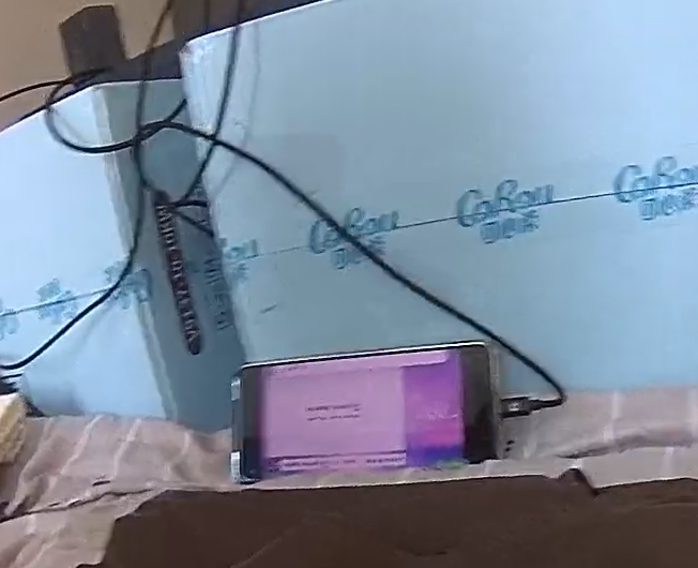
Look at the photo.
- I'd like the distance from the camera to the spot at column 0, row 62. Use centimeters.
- Around 262.1 centimeters
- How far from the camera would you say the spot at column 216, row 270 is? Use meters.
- Around 0.607 meters
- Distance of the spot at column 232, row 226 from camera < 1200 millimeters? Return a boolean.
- True
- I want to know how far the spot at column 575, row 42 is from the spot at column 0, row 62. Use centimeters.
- Around 269.4 centimeters
